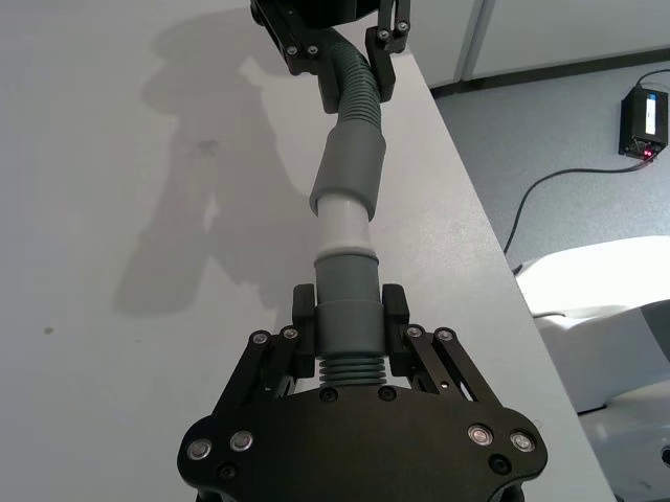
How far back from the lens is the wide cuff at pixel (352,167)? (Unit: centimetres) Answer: 17.9 centimetres
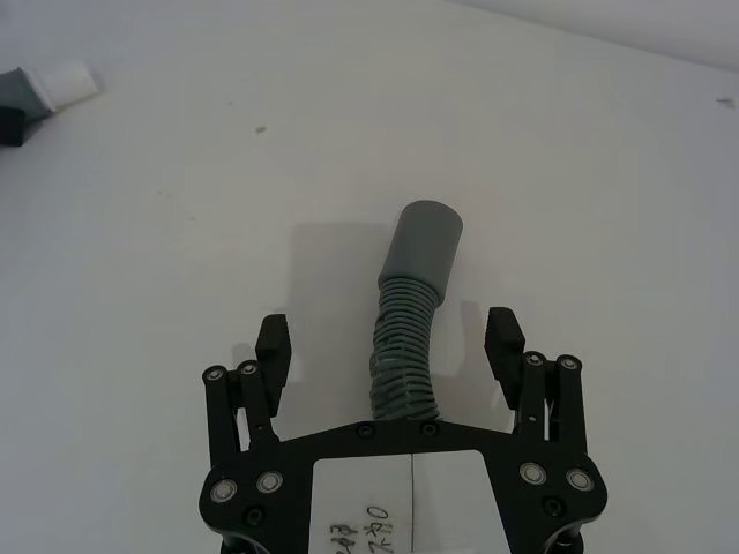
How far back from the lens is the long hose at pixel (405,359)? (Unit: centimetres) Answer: 15.5 centimetres
